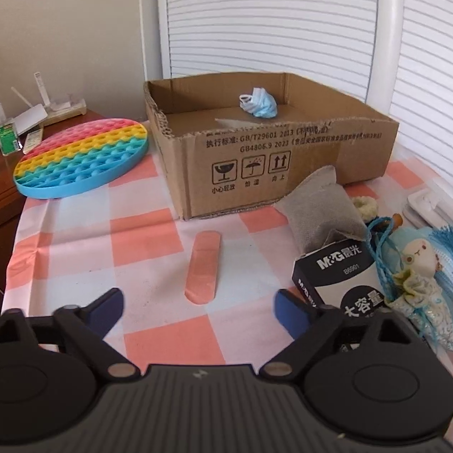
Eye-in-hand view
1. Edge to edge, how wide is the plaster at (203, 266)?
Approx. 2.2 centimeters.
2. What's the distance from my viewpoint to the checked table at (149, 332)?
Approx. 15.6 centimeters.
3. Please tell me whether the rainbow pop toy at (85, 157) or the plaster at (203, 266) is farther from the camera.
The rainbow pop toy.
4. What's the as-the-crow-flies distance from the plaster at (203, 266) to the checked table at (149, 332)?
Approx. 6.2 centimeters.
